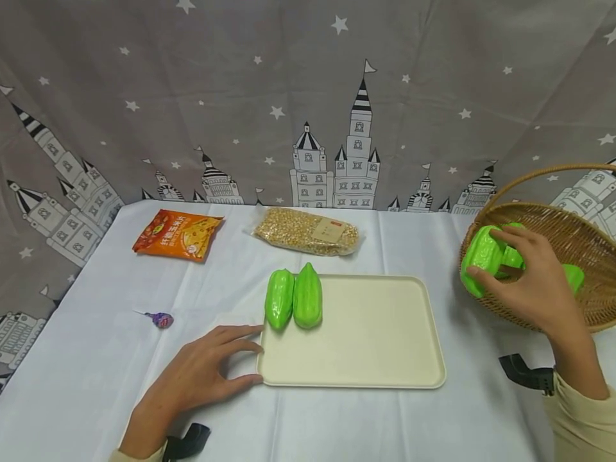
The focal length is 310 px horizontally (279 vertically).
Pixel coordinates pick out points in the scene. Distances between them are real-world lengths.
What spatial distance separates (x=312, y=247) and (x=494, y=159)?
40.4cm

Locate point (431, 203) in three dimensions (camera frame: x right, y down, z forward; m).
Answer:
(0.285, -0.070, 0.704)

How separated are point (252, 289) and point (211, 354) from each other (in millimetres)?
171

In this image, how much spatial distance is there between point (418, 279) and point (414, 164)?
0.261m

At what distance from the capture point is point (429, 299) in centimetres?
57.3

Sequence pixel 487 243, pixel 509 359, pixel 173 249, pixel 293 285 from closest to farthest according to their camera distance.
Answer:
1. pixel 509 359
2. pixel 487 243
3. pixel 293 285
4. pixel 173 249

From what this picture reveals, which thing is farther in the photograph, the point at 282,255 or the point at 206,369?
the point at 282,255

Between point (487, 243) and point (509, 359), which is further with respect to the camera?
point (487, 243)

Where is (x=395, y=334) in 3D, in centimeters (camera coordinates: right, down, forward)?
(15.1, 19.9, 53.0)

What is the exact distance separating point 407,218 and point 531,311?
1.257ft

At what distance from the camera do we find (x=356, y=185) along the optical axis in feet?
2.225

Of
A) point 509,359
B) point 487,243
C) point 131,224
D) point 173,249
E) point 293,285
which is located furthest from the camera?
point 131,224

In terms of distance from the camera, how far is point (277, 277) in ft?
1.820

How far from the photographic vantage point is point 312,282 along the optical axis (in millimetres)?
545

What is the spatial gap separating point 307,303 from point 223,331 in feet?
0.459

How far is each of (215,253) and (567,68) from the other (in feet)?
2.184

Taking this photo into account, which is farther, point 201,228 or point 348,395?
point 201,228

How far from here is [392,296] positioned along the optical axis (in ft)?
1.904

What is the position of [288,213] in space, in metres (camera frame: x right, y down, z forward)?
(-0.042, -0.042, 0.679)

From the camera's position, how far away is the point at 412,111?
1.785 ft

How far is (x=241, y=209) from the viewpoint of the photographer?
0.711 metres

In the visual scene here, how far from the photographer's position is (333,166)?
641 mm

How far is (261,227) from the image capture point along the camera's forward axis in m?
0.656
